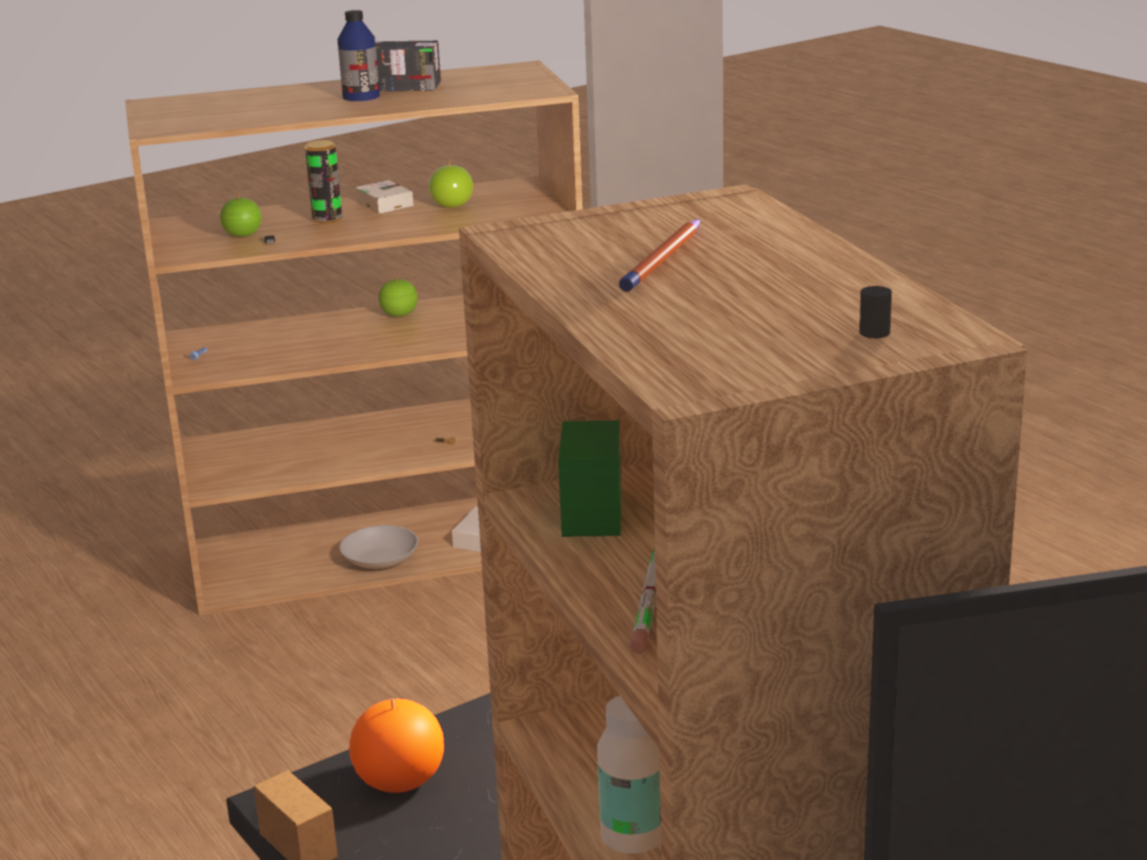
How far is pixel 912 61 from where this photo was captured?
6720mm

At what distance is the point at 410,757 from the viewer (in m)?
1.48

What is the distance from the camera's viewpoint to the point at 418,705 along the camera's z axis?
1.52 meters

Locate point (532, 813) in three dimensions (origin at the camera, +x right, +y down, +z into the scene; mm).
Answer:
(-30, 286, 1303)

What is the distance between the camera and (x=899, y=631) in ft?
2.58

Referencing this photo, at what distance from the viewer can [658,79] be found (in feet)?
14.82

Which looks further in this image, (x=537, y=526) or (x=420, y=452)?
(x=420, y=452)

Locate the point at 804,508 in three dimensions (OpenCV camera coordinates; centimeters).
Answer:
(11.7, 4.0, 88.7)

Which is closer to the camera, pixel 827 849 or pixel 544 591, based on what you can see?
pixel 827 849

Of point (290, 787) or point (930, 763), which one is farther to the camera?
point (290, 787)

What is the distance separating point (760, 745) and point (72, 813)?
1900 mm

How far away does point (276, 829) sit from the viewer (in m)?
1.44

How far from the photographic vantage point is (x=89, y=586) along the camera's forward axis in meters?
3.22

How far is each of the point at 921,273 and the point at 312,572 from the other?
205.5 cm

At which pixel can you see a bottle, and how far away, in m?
[628,783], 1.097 m

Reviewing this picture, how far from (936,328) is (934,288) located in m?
3.62

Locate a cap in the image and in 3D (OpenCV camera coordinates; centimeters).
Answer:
(875, 311), at (15.8, -6.2, 91.6)

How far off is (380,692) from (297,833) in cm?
146.0

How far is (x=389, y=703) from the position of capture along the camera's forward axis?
4.958 feet
